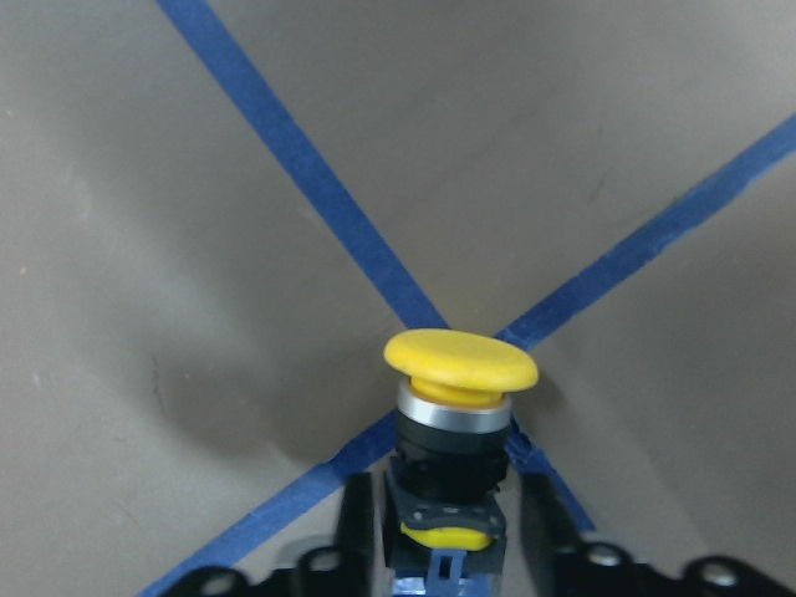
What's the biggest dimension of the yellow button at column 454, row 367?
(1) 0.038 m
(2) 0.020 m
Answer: 1
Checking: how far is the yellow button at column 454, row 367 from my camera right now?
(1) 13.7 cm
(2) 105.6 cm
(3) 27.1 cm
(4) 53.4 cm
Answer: 1
